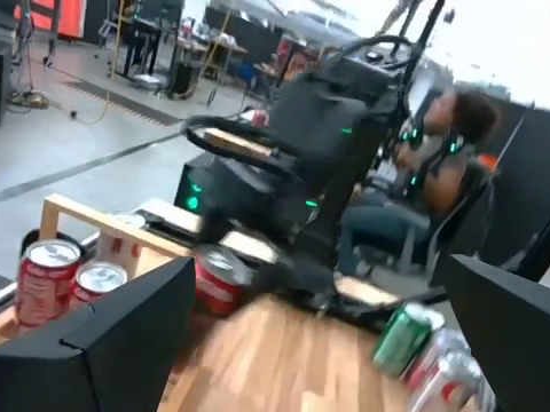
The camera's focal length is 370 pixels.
Q1. From this vantage point, how far off is the spot at (248, 55)?
a. 5.19 m
b. 11.06 m
A1. a.

Q2. How far is the spot at (86, 213) from where the picture was taken?
a. 0.73 m
b. 0.47 m
A2. b.

Q3. Tell me: the spot at (117, 96) or the spot at (539, 345), which is nearer the camera?
a. the spot at (539, 345)
b. the spot at (117, 96)
A3. a.

